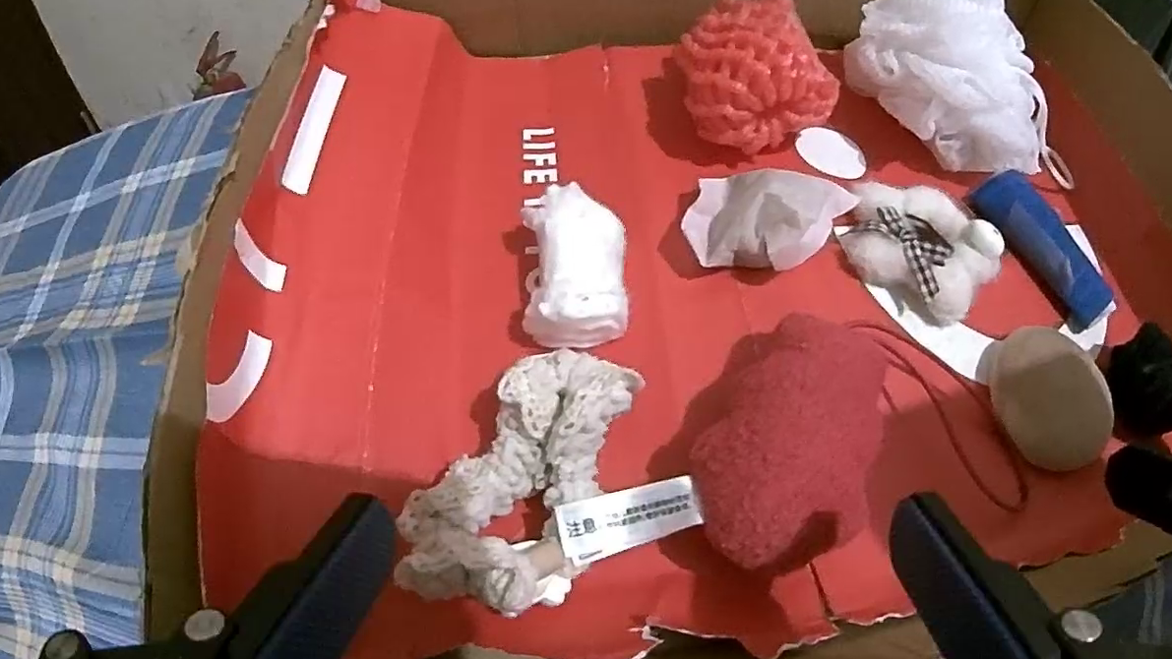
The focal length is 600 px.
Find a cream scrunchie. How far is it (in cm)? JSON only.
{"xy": [523, 480], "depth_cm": 14.6}
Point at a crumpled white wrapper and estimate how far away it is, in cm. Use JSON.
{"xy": [759, 219], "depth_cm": 18.2}
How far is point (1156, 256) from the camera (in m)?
0.199
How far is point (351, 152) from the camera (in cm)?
18.4
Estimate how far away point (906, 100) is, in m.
0.215
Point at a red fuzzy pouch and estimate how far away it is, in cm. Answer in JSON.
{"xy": [788, 441], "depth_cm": 13.7}
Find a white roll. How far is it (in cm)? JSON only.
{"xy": [577, 269], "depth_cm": 17.2}
